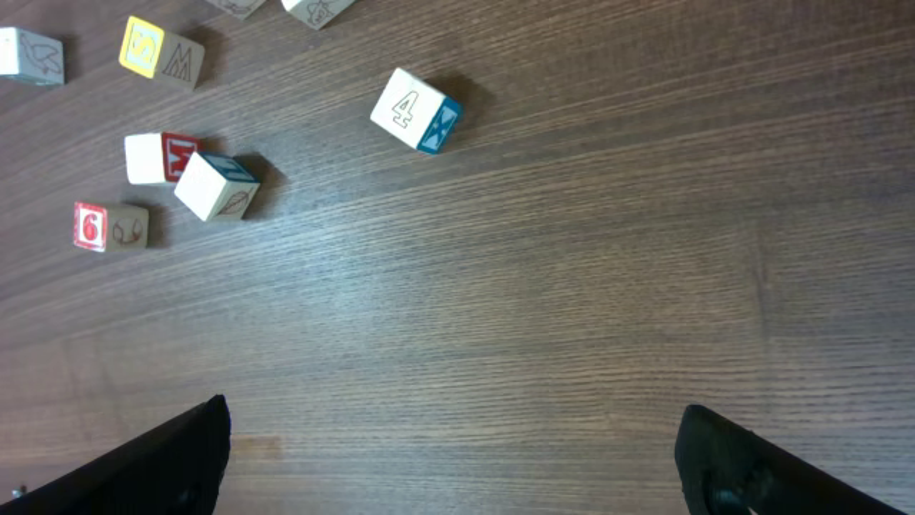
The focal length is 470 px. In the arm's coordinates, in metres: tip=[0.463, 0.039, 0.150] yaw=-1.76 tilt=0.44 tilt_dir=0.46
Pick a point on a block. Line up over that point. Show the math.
Block: at (418, 113)
Going straight down, the gripper lands at: (537, 298)
Error right in the image ≈ -0.057 m
Error up in the image ≈ 0.093 m
Image right, in the arm's axes = (cos(yaw), sin(yaw)) = (cos(-1.76), sin(-1.76)) = (-0.188, -0.982)
Image up, in the arm's axes = (-sin(yaw), cos(yaw)) = (0.982, -0.188)
Move = error right * image right + error up * image up = -0.057 * (-0.188, -0.982) + 0.093 * (0.982, -0.188) = (0.102, 0.038) m
Target = tip + move = (0.463, 0.039) + (0.102, 0.038) = (0.565, 0.077) m
Distance to move = sqrt(0.102^2 + 0.038^2) = 0.109 m
Lined up already (within 0.02 m)? 0.109 >= 0.02, so no
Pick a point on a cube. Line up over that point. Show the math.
Cube: at (30, 50)
Going straight down, the gripper lands at: (537, 298)
Error right in the image ≈ -0.345 m
Error up in the image ≈ 0.157 m
Image right, in the arm's axes = (cos(yaw), sin(yaw)) = (cos(-1.76), sin(-1.76)) = (-0.188, -0.982)
Image up, in the arm's axes = (-sin(yaw), cos(yaw)) = (0.982, -0.188)
Move = error right * image right + error up * image up = -0.345 * (-0.188, -0.982) + 0.157 * (0.982, -0.188) = (0.219, 0.309) m
Target = tip + move = (0.463, 0.039) + (0.219, 0.309) = (0.682, 0.348) m
Distance to move = sqrt(0.219^2 + 0.309^2) = 0.379 m
Lined up already (within 0.02 m)? 0.379 >= 0.02, so no
